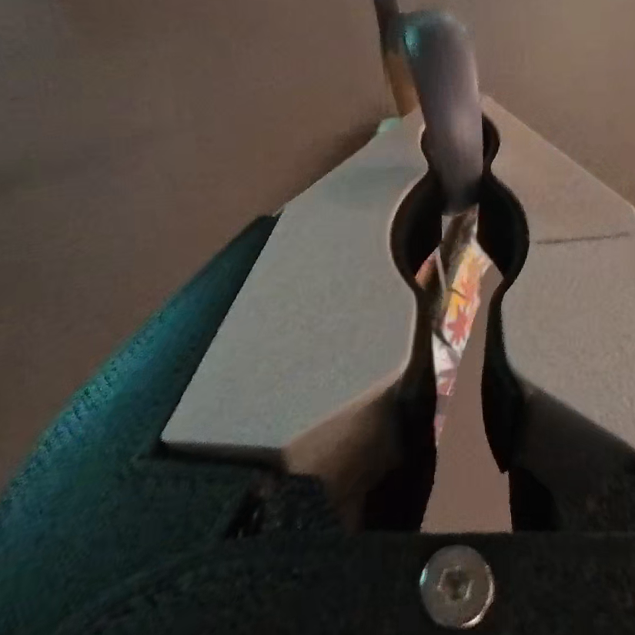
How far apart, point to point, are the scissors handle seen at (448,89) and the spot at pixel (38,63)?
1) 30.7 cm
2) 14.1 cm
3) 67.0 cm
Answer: 1
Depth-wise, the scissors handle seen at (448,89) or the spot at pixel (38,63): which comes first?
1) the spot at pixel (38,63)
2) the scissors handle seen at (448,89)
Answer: 2
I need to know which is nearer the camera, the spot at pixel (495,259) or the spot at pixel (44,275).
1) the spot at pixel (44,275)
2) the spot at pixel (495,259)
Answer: 2
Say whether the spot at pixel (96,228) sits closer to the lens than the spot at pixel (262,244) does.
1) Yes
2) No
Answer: 2
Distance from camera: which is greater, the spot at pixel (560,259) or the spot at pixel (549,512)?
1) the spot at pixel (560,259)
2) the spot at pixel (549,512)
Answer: 2
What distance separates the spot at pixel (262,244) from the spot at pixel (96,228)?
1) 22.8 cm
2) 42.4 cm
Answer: 1
